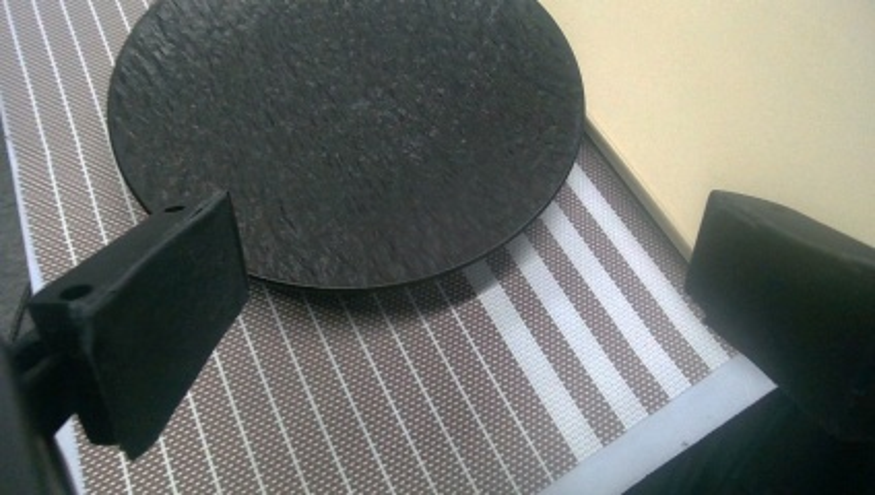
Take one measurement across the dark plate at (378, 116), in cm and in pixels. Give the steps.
Real span ~ 19.4 cm
Edges: (112, 144), (578, 144)
Span in pixels = 578 - 112 = 466 px
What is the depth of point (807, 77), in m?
0.251
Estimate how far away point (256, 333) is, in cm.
17.3
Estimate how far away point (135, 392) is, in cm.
6.0
